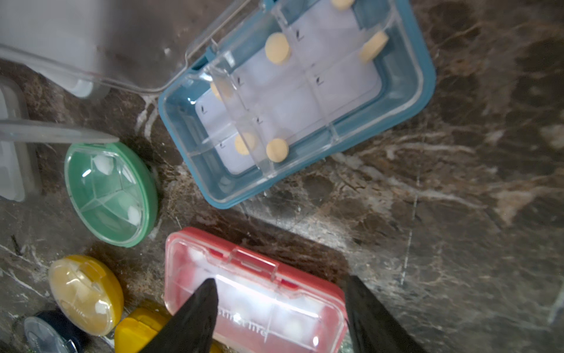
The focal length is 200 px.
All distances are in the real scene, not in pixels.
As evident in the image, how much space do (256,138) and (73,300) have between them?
0.229 metres

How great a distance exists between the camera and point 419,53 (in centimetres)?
6.9

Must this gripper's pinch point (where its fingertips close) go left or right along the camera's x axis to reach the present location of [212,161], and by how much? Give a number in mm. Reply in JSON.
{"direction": "left", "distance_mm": 40}

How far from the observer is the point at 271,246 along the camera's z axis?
127 mm

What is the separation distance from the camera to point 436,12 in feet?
0.259

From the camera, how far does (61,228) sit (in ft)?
0.625

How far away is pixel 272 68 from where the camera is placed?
3.80 inches

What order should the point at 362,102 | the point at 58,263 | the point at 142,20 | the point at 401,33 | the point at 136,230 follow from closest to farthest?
the point at 401,33 → the point at 362,102 → the point at 142,20 → the point at 136,230 → the point at 58,263

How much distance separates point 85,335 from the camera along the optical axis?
0.770 feet

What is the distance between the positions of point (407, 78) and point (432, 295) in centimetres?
10.6

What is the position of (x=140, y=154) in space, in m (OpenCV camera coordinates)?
(-0.100, -0.013, 0.140)

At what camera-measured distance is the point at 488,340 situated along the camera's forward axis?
0.105 meters

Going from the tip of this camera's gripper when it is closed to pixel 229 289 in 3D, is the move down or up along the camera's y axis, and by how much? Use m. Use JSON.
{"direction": "down", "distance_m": 0.019}

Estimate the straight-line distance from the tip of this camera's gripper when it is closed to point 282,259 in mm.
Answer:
32

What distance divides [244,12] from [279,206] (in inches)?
3.84

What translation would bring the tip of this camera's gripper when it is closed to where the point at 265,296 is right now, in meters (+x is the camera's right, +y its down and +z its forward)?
(-0.011, 0.020, 0.029)

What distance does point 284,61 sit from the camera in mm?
92

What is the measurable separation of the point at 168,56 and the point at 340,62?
9.7 cm

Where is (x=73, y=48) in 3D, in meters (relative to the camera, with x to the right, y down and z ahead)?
(-0.130, -0.074, 0.123)

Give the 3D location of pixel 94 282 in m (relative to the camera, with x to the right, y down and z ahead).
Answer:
(-0.157, 0.084, 0.166)

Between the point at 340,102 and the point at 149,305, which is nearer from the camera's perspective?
the point at 340,102

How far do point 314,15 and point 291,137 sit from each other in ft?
0.166

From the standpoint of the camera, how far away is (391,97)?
0.082m

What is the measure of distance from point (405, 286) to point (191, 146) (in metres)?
0.139

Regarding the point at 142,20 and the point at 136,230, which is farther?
the point at 136,230

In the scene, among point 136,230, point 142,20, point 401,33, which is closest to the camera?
point 401,33

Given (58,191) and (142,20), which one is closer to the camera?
(142,20)
